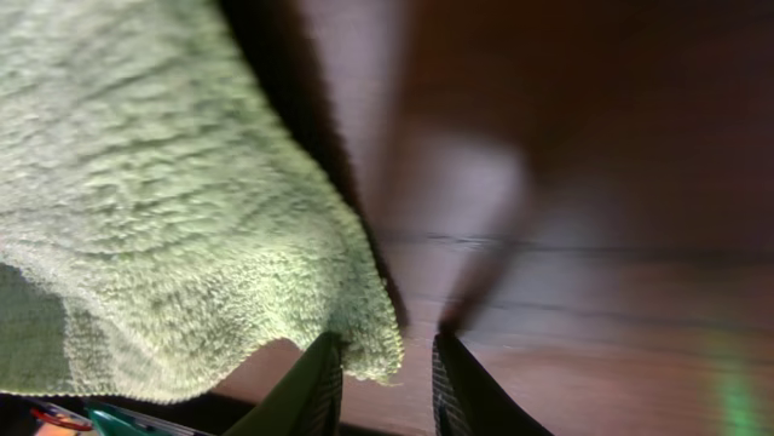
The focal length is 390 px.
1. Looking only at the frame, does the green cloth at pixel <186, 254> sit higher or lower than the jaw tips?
higher
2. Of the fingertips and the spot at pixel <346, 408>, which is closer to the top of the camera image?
the fingertips
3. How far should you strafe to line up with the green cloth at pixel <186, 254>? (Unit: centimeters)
4.4 left
